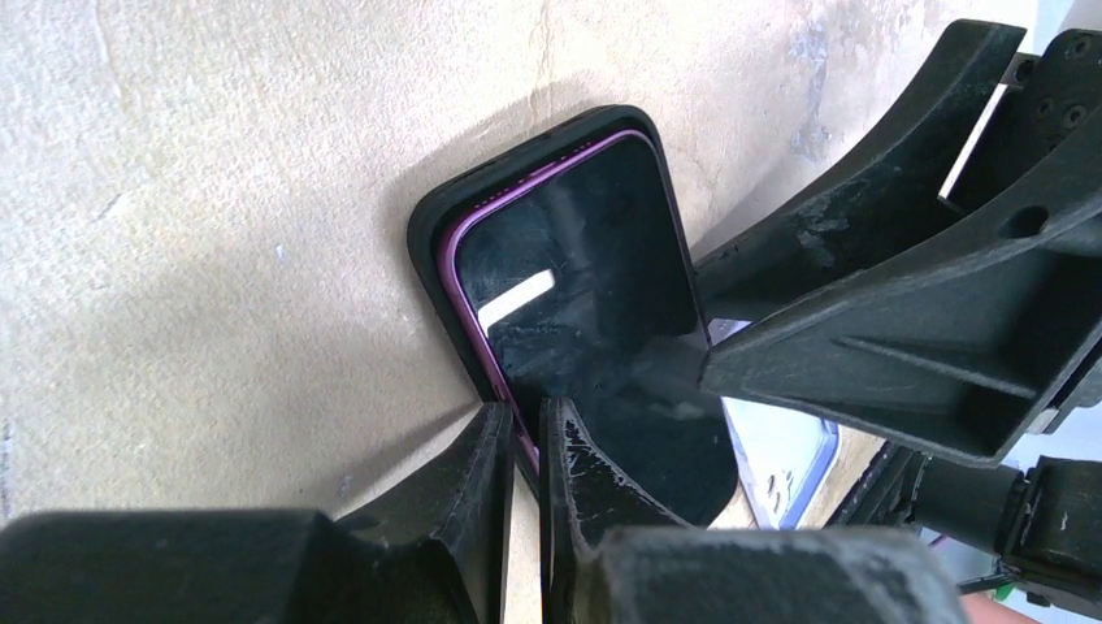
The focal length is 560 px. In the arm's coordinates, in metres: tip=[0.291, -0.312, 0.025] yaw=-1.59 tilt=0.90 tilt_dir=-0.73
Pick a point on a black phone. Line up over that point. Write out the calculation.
Black phone: at (549, 252)
Going straight down, the gripper lands at: (530, 411)
Offset right in the image: about 0.006 m
Offset up in the image: about 0.041 m
Image right, in the arm's axes = (cos(yaw), sin(yaw)) = (cos(-1.59), sin(-1.59)) = (-0.019, -1.000)
Image up, in the arm's axes = (-sin(yaw), cos(yaw)) = (1.000, -0.019)
Move = offset right * image right + offset up * image up = 0.006 * (-0.019, -1.000) + 0.041 * (1.000, -0.019) = (0.041, -0.007) m
New position = tip + move = (0.291, -0.312) + (0.041, -0.007) = (0.332, -0.319) m
Length of the move = sqrt(0.041^2 + (-0.007)^2) = 0.042 m
Lined up before moving (within 0.02 m)? 0.042 >= 0.02, so no
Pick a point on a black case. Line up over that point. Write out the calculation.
Black case: at (602, 120)
Going straight down, the gripper lands at: (530, 411)
Offset right in the image: about 0.027 m
Offset up in the image: about 0.077 m
Image right, in the arm's axes = (cos(yaw), sin(yaw)) = (cos(-1.59), sin(-1.59)) = (-0.019, -1.000)
Image up, in the arm's axes = (-sin(yaw), cos(yaw)) = (1.000, -0.019)
Move = offset right * image right + offset up * image up = 0.027 * (-0.019, -1.000) + 0.077 * (1.000, -0.019) = (0.076, -0.028) m
New position = tip + move = (0.291, -0.312) + (0.076, -0.028) = (0.367, -0.340) m
Length of the move = sqrt(0.076^2 + (-0.028)^2) = 0.081 m
Lined up before moving (within 0.02 m)? 0.081 >= 0.02, so no
